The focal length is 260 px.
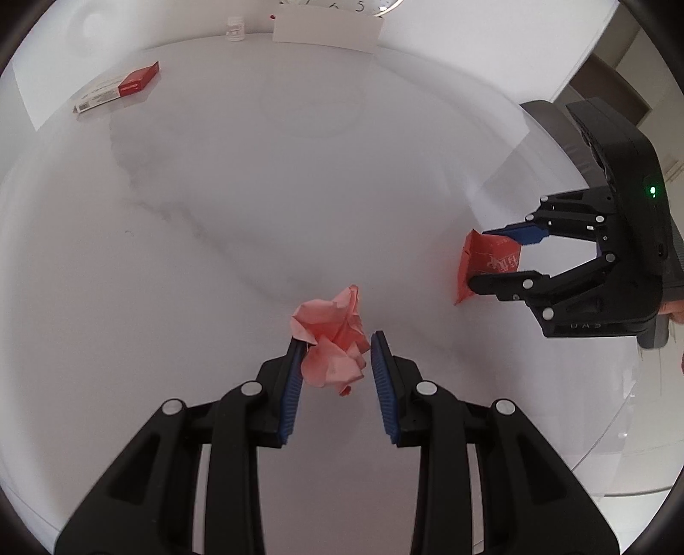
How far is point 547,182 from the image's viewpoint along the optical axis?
0.315 m

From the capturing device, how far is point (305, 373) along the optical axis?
0.106 m

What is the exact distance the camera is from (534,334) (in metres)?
0.188

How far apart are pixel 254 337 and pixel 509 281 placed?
15.4cm

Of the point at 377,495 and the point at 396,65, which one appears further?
the point at 396,65

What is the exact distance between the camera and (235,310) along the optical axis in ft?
0.486

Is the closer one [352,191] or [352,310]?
[352,310]

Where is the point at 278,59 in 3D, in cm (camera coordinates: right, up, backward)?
(-8.8, 33.3, -28.9)

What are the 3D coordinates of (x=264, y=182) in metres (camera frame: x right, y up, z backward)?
(-0.055, 0.073, -0.188)

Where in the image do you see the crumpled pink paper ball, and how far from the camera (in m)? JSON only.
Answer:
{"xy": [331, 345], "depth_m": 0.106}

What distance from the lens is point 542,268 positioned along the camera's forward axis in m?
0.224

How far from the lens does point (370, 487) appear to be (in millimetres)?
121

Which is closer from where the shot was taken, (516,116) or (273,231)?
(273,231)

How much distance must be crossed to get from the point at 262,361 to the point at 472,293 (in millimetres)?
146

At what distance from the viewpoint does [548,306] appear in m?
0.108

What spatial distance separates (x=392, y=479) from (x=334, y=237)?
0.166 m

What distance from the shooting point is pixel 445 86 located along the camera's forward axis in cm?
36.2

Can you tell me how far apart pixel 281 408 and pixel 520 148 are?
50.6cm
